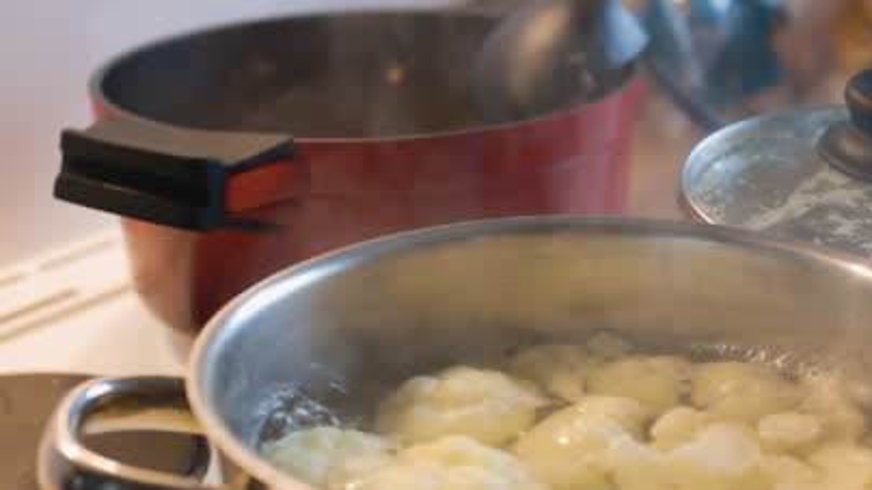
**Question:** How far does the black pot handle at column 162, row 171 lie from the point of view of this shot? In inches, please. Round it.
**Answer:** 24 inches, roughly.

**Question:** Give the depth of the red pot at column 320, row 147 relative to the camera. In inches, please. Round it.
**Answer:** I'd say 25 inches.

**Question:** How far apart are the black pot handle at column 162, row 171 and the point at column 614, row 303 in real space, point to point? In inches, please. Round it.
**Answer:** I get 7 inches.

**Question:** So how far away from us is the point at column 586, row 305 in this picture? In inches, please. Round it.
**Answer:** Close to 24 inches.

